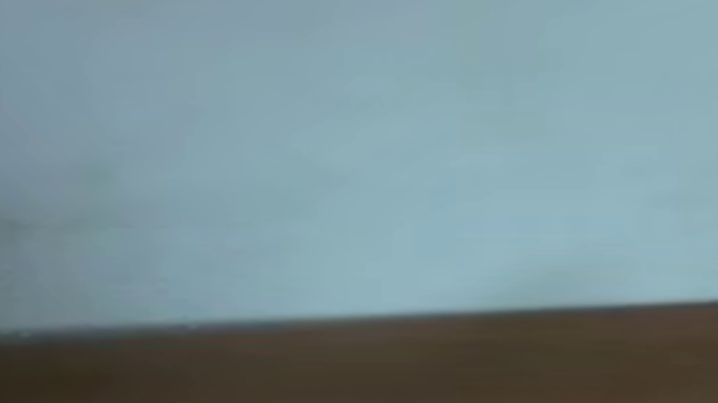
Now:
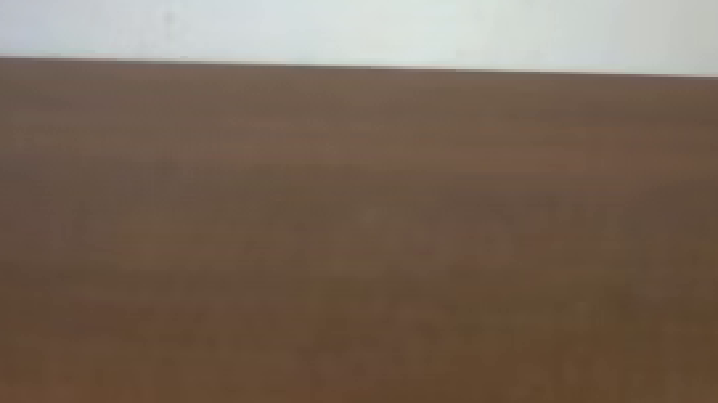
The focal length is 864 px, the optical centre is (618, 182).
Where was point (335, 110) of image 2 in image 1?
[523, 379]
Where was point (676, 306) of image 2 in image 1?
out of view
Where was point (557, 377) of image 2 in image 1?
out of view
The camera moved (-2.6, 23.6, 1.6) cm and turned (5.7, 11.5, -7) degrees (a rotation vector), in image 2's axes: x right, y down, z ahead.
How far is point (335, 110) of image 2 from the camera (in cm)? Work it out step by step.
In image 1: (523, 379)
Lens distortion: small
With the camera's turn undone = (523, 379) rotated by (-5.7, -11.5, 7) degrees = (305, 458)
Shift in y = 458 - 110 = 348 px
Pixels from centre = 458 - 182 = 276 px
Depth = (focal length * move down - pixels from centre * move ahead) / shift = (864 * 23.6 - 276 * 1.6) / 348 = (20390.4 - 441.6) / 348 = 19948.8 / 348 = 57.3 cm
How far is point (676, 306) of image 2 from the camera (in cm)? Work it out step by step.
In image 1: out of view, so can't triangulate
Depth ≈ 39.6 cm
